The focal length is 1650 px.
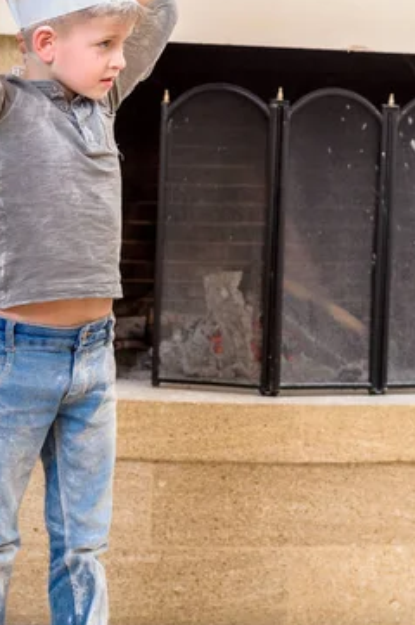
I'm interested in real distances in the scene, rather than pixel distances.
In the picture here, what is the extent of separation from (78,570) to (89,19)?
838 millimetres

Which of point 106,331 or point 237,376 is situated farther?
point 237,376

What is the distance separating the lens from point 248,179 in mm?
3314

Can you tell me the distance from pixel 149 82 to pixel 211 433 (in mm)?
951

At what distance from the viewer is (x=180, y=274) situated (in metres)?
3.35

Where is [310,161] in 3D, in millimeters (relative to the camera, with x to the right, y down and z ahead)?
(206, -302, 3309)

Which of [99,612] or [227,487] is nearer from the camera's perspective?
[99,612]

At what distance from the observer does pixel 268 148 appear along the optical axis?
327 centimetres

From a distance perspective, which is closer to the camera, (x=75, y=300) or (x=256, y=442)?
(x=75, y=300)

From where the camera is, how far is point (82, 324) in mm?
2515

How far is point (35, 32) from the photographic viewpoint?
8.13ft

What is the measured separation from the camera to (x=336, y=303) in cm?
335

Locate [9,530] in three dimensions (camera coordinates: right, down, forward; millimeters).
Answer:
(-300, 330, 2519)

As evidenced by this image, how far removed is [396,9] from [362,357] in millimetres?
704

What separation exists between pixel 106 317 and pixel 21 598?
0.82 m

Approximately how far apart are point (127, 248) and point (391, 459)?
0.86 metres

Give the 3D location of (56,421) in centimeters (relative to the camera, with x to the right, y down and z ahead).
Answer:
(-23, 17, 257)

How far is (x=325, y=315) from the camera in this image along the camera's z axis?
3344 millimetres

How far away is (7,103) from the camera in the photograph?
8.07ft

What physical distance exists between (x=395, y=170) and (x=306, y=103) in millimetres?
228

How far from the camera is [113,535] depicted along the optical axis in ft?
10.3
